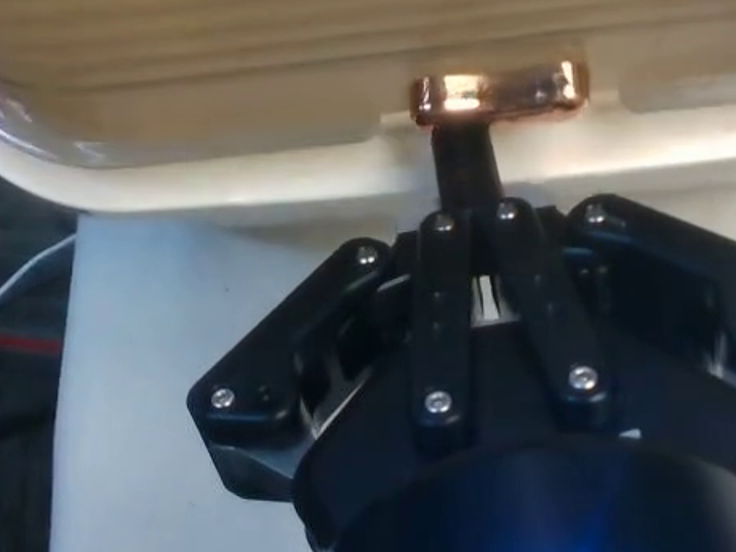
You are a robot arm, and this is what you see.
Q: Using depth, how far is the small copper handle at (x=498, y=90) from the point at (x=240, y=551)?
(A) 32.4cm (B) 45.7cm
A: (A) 32.4cm
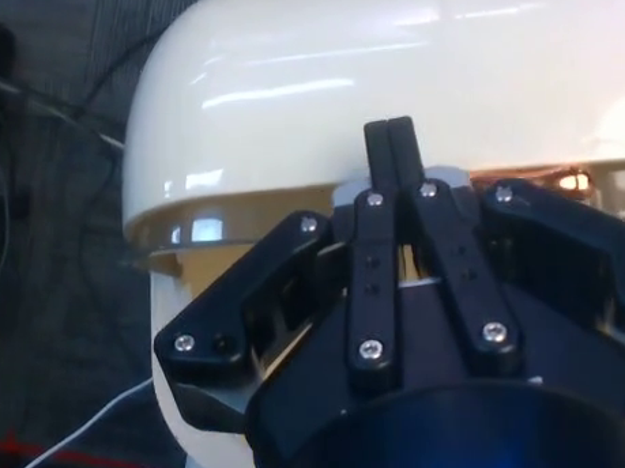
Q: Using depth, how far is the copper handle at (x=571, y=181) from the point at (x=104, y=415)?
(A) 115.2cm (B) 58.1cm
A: (A) 115.2cm
